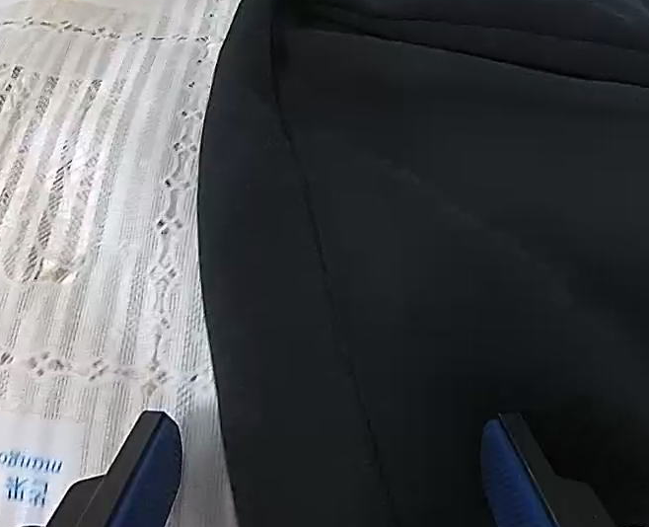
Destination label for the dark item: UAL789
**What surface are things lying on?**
They are lying on a white, lacy cloth.

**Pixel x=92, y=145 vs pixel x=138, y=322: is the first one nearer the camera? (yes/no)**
No.

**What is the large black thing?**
It is a piece of black fabric with seams, probably a garment.

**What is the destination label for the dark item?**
The destination label for the dark item is UAL789.

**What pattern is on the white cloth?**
Lace-like openwork stripes

